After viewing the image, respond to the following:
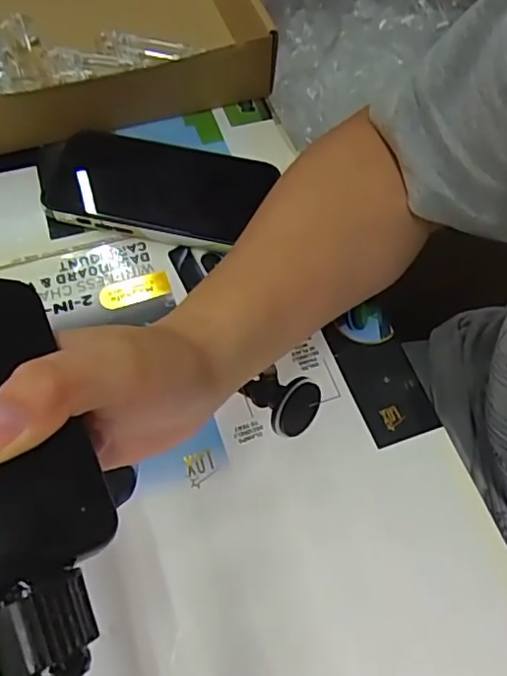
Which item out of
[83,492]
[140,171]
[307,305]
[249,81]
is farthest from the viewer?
[249,81]

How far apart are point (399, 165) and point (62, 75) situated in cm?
26.8

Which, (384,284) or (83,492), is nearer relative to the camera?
(83,492)

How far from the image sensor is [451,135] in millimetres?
303

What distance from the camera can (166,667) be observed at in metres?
0.276

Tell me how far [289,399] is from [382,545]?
0.292 feet

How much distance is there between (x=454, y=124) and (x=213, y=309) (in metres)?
0.159

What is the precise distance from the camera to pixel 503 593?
29.5 centimetres

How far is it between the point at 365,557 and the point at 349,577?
0.012 meters

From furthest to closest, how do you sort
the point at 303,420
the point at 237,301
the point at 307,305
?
the point at 303,420 > the point at 307,305 > the point at 237,301

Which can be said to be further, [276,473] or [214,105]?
[214,105]

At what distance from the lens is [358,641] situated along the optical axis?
11.32 inches

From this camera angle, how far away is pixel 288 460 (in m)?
0.324

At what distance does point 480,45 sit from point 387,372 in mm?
178

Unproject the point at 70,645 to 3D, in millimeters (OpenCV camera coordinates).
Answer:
(-46, 77, 158)

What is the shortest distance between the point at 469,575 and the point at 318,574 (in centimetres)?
7.4

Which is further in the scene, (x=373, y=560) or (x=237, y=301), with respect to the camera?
(x=373, y=560)

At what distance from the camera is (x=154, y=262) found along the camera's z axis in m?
0.387

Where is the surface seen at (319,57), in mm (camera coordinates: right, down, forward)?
(84, -358, 745)

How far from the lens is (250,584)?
0.978 ft

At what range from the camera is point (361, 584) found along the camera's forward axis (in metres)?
0.300

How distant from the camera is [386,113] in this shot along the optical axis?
0.331m

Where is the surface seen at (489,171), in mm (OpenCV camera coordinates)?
(121, -85, 300)
